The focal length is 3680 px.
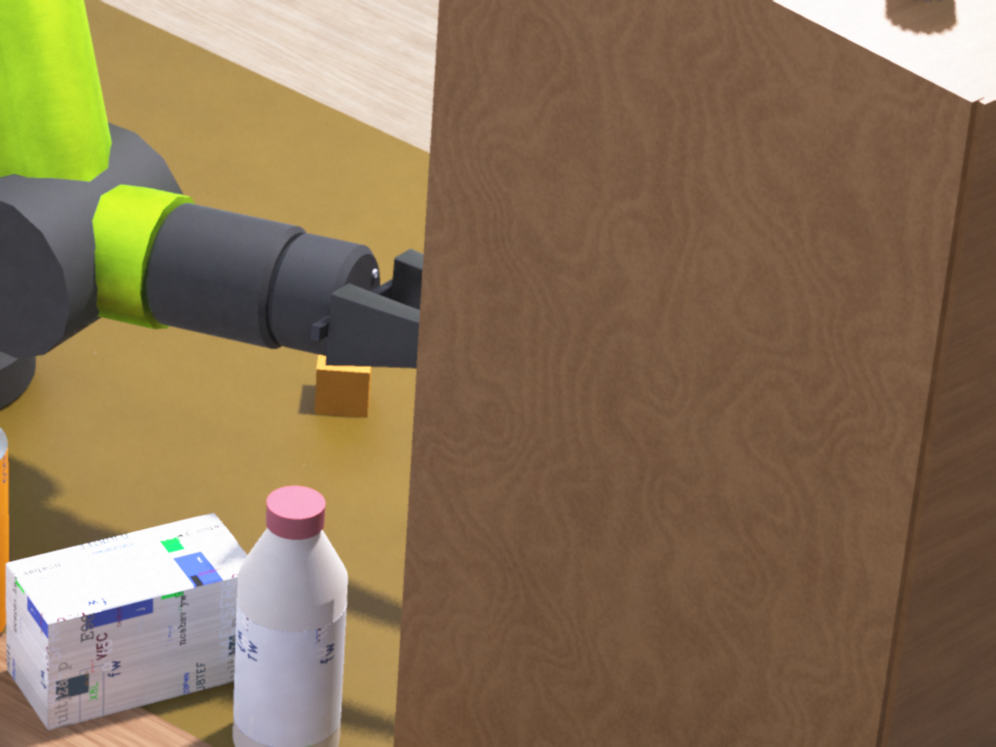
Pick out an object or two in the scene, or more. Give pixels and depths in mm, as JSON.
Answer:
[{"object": "bottle", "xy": [290, 629], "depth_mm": 1889}, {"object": "box", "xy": [124, 621], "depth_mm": 1938}]

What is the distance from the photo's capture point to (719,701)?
1.666m

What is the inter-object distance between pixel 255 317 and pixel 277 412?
257 millimetres

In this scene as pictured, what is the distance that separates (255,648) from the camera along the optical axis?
1.903 metres

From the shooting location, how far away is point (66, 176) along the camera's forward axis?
6.603ft

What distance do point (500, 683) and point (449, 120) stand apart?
0.291 metres

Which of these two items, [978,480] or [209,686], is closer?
[978,480]

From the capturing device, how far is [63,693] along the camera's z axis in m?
1.943

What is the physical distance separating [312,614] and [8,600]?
7.26 inches

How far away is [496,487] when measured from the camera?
174.0 centimetres

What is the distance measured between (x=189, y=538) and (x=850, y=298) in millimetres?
578

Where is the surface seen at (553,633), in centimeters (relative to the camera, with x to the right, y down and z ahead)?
(2.7, 12.3, 174.3)

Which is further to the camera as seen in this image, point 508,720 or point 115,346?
point 115,346

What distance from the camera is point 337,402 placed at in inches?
87.68

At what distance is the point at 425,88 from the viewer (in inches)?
172.65

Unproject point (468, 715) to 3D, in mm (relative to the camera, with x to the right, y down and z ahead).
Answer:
(-15, 169, 1819)

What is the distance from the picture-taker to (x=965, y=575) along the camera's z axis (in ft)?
5.172

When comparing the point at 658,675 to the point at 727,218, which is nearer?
the point at 727,218
